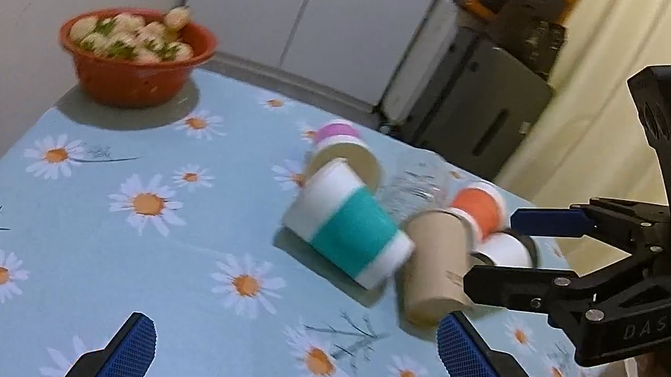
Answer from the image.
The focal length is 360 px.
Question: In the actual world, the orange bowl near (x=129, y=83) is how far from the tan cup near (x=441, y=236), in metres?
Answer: 0.326 metres

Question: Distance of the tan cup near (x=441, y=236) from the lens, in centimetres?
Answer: 28.7 centimetres

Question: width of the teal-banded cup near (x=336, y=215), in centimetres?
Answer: 6.0 centimetres

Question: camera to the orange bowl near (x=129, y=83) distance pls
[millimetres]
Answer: 304 millimetres

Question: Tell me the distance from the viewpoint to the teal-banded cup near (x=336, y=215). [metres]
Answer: 0.263 metres

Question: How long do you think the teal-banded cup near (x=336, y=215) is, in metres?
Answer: 0.096 metres

